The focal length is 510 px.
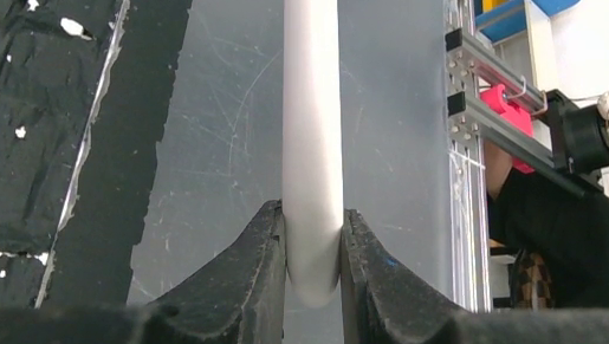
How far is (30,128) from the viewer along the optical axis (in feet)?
1.128

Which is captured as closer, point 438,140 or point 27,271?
point 27,271

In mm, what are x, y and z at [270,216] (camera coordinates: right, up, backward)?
(-8, -11, -125)

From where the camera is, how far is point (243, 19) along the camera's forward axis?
486mm

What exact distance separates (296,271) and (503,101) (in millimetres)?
760

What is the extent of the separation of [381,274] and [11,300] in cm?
30.1

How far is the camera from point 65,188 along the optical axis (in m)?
0.348

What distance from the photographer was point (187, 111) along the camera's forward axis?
422mm

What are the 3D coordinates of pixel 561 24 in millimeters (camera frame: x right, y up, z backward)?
(1159, 667, -2232)

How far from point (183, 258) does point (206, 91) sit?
0.143 metres

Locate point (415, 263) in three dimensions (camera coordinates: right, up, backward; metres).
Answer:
(0.125, -0.102, -0.576)

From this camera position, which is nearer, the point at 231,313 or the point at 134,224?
the point at 231,313

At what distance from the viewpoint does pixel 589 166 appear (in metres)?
0.825

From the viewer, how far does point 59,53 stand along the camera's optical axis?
36.7 centimetres

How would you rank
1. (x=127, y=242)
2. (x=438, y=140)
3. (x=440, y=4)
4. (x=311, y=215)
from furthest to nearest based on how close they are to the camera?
(x=440, y=4) > (x=438, y=140) > (x=127, y=242) > (x=311, y=215)

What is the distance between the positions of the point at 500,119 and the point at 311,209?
69.4 centimetres

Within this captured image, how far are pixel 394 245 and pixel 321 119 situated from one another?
18.01 inches

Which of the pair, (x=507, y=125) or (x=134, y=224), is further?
(x=507, y=125)

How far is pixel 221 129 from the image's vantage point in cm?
44.1

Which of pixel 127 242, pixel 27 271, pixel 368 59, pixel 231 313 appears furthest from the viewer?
pixel 368 59

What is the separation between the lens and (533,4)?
7.383 ft

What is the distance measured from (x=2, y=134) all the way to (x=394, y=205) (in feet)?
1.264

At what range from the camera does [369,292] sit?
0.080 metres
